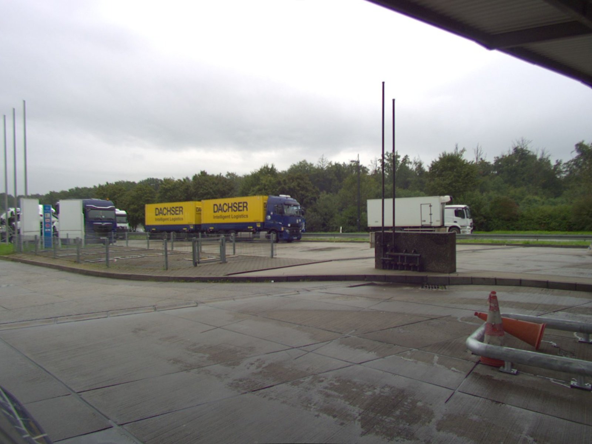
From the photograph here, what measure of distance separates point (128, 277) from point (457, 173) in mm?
40683

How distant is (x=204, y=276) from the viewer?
1004 centimetres

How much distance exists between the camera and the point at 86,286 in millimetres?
9582

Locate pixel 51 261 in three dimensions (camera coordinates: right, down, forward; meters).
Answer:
(-10.07, 1.57, 15.41)

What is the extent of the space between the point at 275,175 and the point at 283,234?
27920 mm

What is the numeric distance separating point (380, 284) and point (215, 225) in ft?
90.0

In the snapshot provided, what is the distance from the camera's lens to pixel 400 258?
10301 millimetres

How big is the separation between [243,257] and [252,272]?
4.29 m

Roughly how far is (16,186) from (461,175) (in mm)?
41812

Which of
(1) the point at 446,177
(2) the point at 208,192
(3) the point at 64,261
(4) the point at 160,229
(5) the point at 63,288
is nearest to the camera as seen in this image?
(5) the point at 63,288

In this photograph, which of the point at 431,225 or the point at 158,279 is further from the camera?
the point at 431,225

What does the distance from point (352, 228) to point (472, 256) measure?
30.3 meters

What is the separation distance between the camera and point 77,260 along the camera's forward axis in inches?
569

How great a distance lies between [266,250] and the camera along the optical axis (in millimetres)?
14861

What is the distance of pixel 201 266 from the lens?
1199cm

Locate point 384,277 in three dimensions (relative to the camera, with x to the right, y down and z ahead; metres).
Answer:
(2.28, 1.39, 9.44)

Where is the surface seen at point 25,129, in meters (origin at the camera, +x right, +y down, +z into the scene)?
(-18.47, -6.17, 25.55)

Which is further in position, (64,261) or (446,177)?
(446,177)

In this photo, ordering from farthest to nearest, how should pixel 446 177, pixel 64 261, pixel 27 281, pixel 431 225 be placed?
pixel 446 177 → pixel 431 225 → pixel 64 261 → pixel 27 281

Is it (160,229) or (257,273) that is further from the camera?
(160,229)

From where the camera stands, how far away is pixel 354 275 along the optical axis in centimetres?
956

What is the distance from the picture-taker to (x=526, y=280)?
8.29 meters

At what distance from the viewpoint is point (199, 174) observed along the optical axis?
6615 cm
